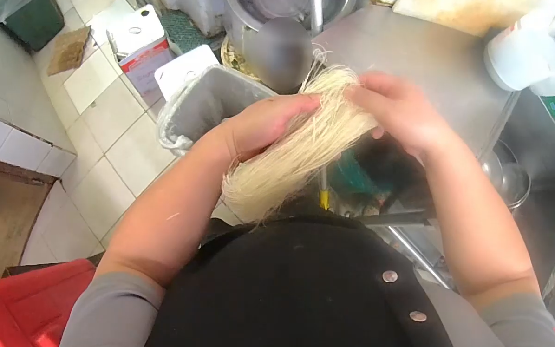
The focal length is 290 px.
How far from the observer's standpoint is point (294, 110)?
31.8 centimetres

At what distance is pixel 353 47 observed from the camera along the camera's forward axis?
510 mm

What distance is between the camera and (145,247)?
0.28 meters

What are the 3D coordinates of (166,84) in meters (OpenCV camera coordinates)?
(-0.418, -0.327, 0.971)

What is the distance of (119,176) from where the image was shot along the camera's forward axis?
119.8 centimetres

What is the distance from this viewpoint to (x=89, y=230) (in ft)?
3.98

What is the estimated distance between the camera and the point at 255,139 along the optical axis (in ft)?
1.06

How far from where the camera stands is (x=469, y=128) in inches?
19.67

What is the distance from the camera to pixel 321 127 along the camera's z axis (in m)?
0.33

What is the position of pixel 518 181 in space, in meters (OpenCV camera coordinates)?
(0.809, 0.012, 0.715)

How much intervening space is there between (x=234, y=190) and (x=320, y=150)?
0.356ft

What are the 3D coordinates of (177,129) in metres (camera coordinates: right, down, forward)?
(-0.285, -0.125, 0.766)

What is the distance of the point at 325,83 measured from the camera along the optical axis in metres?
0.33
